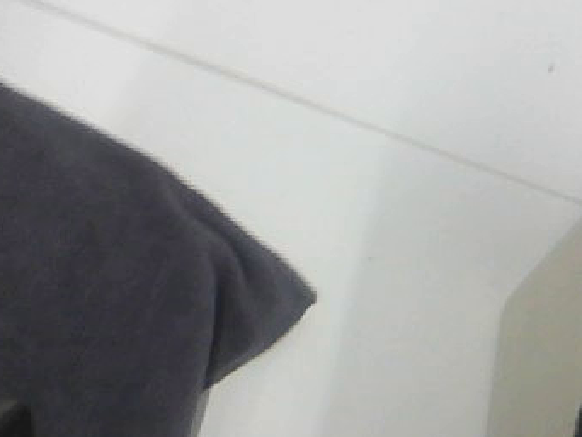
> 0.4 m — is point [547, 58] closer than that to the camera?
no
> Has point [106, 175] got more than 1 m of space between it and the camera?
no
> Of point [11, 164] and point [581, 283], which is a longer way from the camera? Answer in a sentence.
It would be point [11, 164].
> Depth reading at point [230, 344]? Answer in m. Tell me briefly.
Looks like 0.440 m.
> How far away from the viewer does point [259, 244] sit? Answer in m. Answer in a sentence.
I'd say 0.469 m.
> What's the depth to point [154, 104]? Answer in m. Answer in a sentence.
The camera is 0.499 m from point [154, 104].
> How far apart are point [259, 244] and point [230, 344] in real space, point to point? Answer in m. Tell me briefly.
0.061 m or so.
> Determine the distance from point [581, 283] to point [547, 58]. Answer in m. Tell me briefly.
About 0.238 m, straight-line.
